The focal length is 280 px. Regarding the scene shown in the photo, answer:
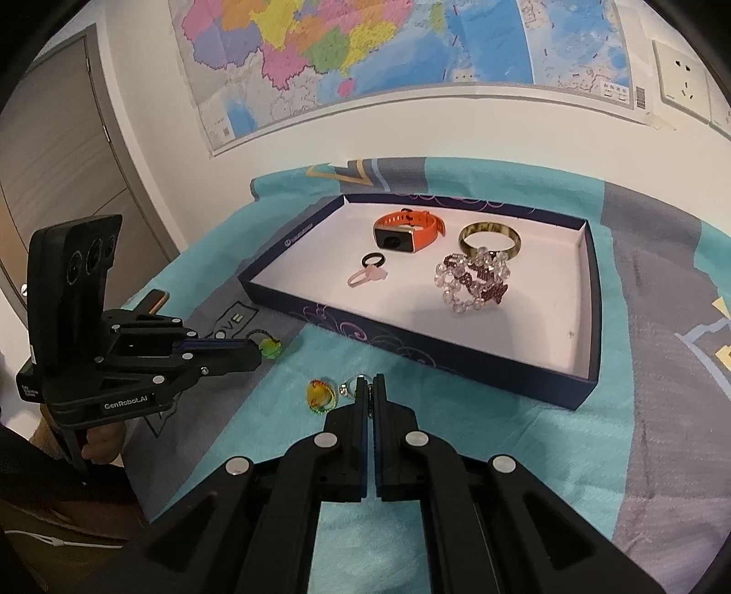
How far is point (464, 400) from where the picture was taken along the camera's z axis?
15.4 cm

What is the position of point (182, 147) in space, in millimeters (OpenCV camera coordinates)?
(-626, -571, 668)

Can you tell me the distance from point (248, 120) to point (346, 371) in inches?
24.03

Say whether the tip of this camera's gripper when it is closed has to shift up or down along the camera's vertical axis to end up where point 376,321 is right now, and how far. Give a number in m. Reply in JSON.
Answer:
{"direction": "up", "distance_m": 0.033}

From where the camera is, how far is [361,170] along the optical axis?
42.2 centimetres

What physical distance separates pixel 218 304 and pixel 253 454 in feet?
0.638

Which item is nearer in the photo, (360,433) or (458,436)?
(360,433)

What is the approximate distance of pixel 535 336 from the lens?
16.7cm

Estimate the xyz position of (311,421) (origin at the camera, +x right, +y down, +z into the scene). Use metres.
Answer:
(-0.035, 0.067, 0.168)

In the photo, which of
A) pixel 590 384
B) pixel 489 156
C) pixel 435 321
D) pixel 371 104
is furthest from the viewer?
pixel 371 104

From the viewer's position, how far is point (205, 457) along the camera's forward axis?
159 mm

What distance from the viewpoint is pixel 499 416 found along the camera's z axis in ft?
0.459

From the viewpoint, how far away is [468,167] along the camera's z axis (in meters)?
0.326

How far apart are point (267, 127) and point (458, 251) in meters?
0.502

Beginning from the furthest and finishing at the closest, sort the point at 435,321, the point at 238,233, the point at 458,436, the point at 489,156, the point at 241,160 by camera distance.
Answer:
the point at 241,160
the point at 238,233
the point at 489,156
the point at 435,321
the point at 458,436

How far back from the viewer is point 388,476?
67 millimetres

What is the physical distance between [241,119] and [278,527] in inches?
28.10

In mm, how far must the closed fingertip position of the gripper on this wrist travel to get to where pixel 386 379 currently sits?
50

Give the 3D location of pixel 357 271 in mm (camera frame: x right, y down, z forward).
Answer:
(-10, -43, 266)

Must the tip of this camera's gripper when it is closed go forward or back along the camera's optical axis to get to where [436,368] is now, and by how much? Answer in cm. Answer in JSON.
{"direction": "forward", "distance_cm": 4.4}

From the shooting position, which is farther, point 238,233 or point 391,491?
point 238,233

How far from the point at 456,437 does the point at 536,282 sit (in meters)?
0.145

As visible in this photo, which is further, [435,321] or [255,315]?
[255,315]

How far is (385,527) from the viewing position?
0.368ft

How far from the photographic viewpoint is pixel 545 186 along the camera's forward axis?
0.906ft

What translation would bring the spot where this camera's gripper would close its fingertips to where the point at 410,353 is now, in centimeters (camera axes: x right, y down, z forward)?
(2.7, -1.3, 4.7)
